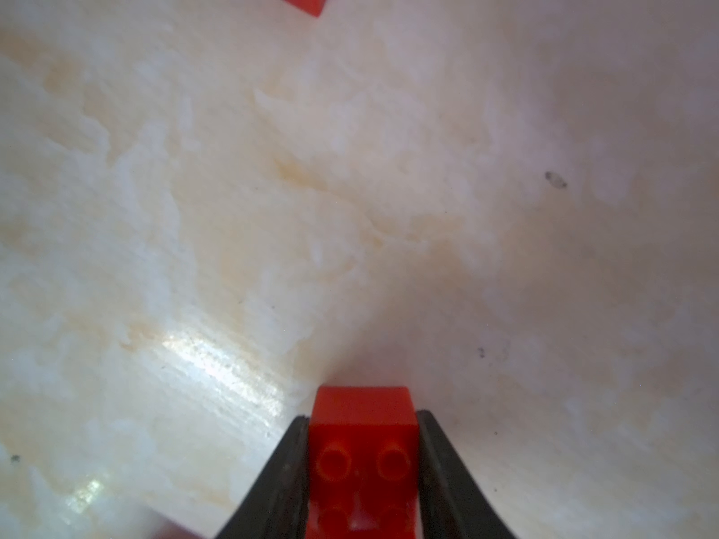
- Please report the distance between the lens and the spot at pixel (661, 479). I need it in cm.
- 11 centimeters
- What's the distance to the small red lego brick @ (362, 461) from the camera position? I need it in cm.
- 9 centimeters
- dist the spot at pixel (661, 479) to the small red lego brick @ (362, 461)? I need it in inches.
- 4 inches
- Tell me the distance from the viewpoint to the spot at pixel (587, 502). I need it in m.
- 0.11 meters
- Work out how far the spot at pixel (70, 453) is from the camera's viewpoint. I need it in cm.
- 11 centimeters
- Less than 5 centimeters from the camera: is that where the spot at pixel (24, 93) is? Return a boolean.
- false
